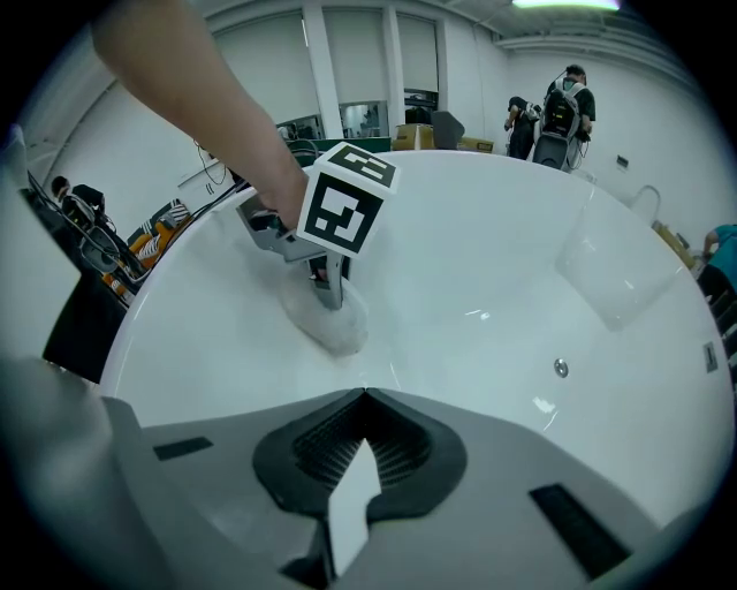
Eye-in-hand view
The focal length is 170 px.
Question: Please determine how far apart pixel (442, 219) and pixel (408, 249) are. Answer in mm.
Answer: ~93mm.

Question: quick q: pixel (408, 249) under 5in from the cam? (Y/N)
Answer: N.

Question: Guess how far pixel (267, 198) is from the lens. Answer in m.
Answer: ~0.147m.

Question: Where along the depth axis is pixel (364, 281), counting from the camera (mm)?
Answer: ~348mm.

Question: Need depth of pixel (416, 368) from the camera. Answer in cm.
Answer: ~43.2cm.

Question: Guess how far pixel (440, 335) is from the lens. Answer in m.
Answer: ~0.469m.

